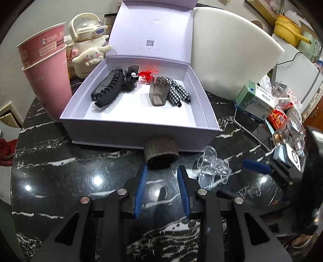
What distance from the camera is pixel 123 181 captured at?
153 mm

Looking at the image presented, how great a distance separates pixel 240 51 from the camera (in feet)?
0.666

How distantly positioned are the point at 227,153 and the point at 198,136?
92 millimetres

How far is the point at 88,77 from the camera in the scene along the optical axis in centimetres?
18.7

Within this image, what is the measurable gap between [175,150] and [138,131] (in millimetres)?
52

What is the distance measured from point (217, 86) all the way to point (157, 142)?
0.859ft

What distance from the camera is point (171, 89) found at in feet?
0.817

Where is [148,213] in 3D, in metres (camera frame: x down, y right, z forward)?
(0.098, -0.016, 0.134)

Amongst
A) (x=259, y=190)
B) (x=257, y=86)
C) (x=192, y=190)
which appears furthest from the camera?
(x=257, y=86)

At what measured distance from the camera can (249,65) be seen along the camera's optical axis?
218mm

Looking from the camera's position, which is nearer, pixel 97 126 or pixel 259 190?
pixel 97 126

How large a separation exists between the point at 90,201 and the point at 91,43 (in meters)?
0.310

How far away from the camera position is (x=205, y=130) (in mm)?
156

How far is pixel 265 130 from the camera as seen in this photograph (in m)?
0.283

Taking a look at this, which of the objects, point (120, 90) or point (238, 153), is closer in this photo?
point (238, 153)

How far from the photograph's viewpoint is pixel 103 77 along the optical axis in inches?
10.19

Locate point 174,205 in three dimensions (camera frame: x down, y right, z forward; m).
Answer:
(0.091, 0.017, 0.145)
